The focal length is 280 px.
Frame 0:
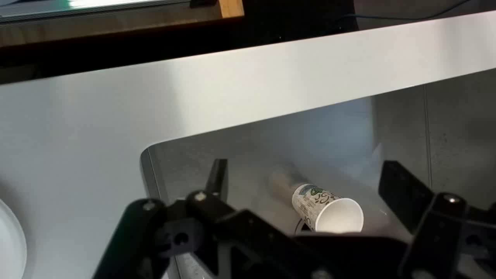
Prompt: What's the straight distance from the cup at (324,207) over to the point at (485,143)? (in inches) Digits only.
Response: 19.7

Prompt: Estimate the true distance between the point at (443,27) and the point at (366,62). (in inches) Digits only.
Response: 5.4

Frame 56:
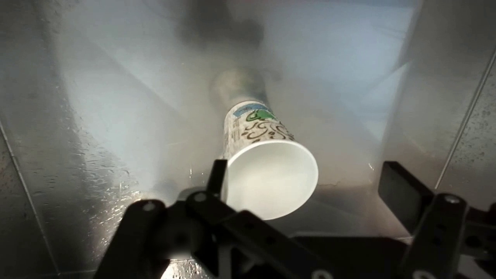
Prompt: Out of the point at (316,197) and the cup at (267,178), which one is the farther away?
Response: point at (316,197)

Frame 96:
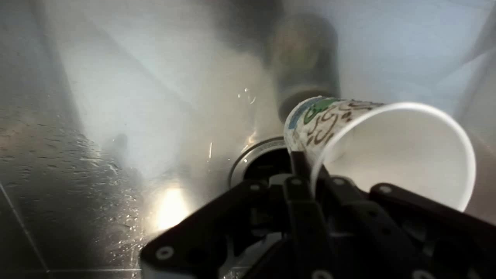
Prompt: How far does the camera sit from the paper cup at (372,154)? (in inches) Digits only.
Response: 8.3

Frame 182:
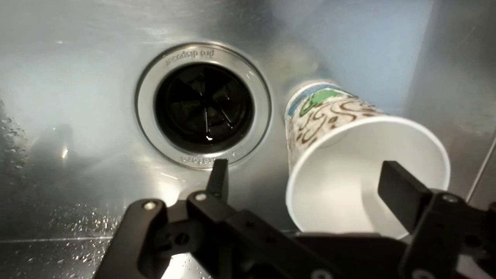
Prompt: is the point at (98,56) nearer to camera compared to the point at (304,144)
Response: No.

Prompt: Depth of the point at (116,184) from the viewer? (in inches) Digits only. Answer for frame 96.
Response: 11.4

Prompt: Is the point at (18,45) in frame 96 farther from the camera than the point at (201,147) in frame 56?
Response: No.

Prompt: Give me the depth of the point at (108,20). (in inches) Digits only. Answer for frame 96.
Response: 8.1

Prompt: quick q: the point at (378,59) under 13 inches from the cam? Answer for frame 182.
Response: Yes.

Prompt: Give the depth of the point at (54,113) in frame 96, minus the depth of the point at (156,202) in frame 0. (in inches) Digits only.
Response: 5.2

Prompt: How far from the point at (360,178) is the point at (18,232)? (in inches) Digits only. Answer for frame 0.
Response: 21.6

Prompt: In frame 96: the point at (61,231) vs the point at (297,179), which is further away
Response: point at (61,231)

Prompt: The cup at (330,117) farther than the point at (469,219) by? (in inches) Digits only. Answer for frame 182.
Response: 2.2

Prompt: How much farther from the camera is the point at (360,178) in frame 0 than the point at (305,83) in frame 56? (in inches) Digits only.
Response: 10.1

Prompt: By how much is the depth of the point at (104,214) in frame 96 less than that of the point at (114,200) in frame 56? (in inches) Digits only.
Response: 2.0

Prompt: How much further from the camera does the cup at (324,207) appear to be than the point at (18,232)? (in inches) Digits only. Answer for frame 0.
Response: 6.2

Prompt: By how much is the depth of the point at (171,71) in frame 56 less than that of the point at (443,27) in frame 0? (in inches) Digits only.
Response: 4.0

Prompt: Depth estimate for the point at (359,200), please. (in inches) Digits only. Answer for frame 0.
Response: 23.4

